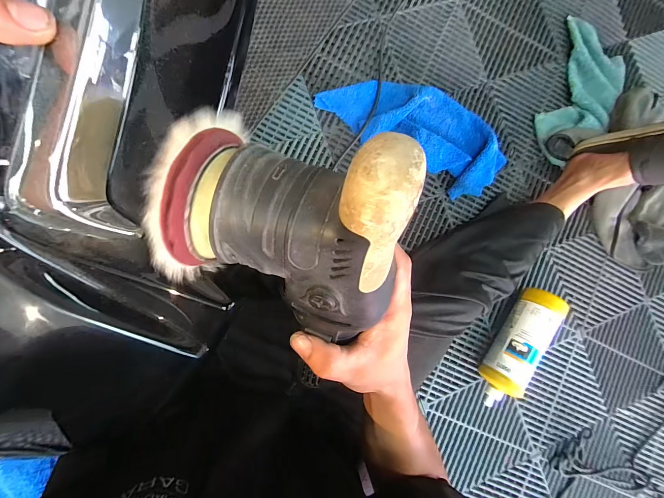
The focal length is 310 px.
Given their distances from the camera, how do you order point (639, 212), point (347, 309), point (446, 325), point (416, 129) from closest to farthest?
point (347, 309)
point (446, 325)
point (416, 129)
point (639, 212)

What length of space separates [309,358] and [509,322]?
0.539 meters

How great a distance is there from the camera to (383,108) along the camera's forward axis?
614 mm

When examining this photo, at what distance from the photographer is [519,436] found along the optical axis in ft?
2.112

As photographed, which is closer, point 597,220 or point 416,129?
point 416,129

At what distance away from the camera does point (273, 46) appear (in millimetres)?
594

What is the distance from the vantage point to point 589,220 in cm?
66.5

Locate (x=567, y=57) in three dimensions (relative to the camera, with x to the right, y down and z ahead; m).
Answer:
(0.528, -0.430, 0.685)

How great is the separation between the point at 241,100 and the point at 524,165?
60.7 cm

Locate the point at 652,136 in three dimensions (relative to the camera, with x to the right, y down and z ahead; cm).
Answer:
(56.4, -19.8, 53.7)

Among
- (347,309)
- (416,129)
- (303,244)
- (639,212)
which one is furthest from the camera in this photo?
(639,212)

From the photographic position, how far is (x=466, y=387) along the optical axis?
2.053ft

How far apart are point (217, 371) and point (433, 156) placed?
53.9 cm

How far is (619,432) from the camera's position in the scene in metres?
0.668

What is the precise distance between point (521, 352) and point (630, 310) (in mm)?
339

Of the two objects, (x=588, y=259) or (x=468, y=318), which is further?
(x=588, y=259)

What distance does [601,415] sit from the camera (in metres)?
0.661

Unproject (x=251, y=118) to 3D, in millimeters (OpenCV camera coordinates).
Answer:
(-153, -249, 582)

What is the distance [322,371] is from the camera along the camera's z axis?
0.212 meters

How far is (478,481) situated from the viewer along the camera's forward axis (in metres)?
0.628

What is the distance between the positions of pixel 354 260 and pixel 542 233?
564mm

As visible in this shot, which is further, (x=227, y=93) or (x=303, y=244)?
(x=227, y=93)

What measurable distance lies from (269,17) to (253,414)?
690 millimetres
